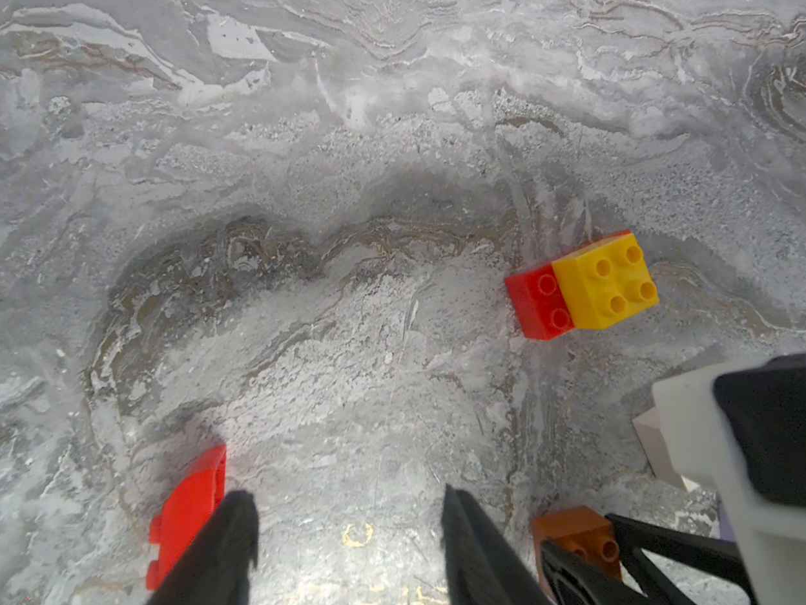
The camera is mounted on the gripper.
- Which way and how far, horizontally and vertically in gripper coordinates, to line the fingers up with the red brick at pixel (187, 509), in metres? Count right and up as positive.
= [-0.063, -0.063]
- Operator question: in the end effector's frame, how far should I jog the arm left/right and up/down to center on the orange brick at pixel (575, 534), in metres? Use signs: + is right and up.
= [+0.102, -0.101]
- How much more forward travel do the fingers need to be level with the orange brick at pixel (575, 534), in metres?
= 0.063
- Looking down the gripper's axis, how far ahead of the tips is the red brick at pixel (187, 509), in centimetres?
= 4.8
